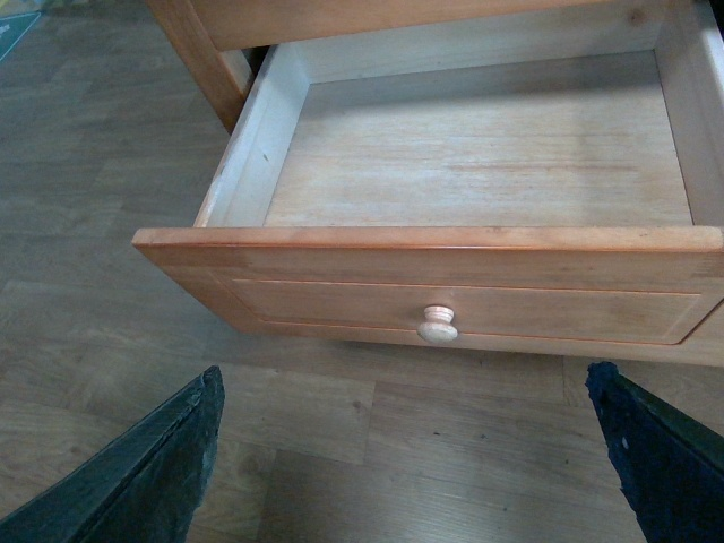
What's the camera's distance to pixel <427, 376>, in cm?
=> Approx. 61.1 centimetres
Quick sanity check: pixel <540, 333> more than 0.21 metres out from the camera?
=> Yes
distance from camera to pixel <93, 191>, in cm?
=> Approx. 101.2 centimetres
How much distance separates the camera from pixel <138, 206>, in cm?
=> Approx. 94.9 centimetres
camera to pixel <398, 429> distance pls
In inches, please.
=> Approx. 23.0 inches
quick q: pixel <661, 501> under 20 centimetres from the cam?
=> Yes
